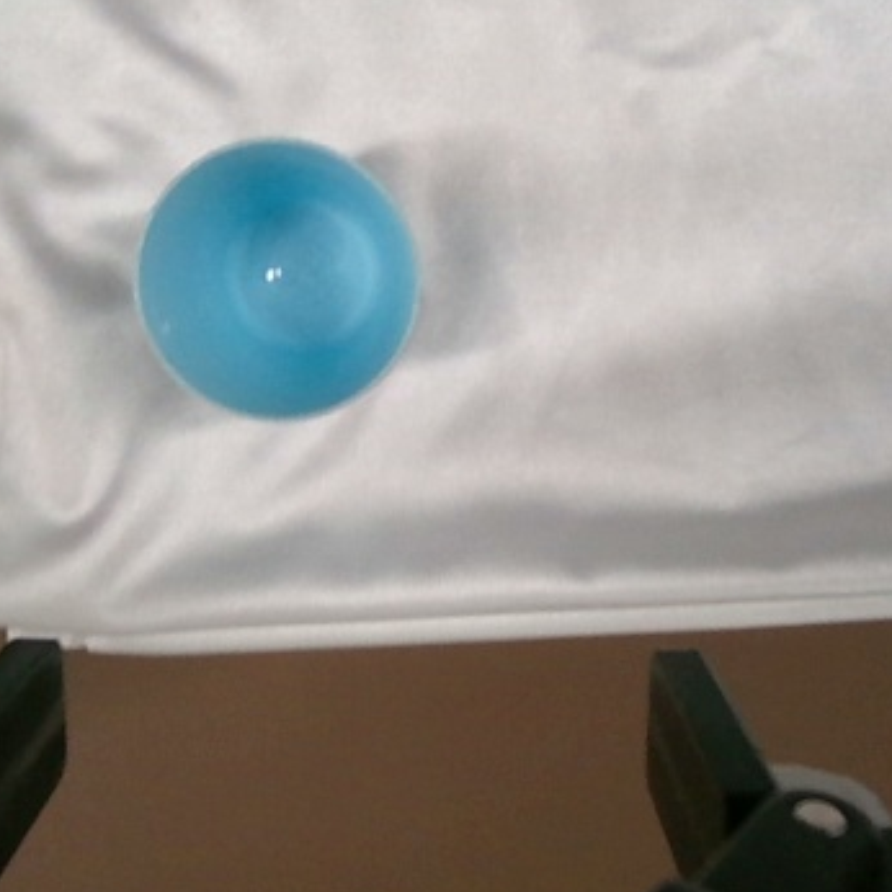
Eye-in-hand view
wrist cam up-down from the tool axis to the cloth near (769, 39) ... up 14.2 centimeters
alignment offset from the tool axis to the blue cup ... left 3.9 centimeters, up 6.4 centimeters
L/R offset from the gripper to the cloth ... right 13.3 centimeters
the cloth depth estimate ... 35.0 centimeters
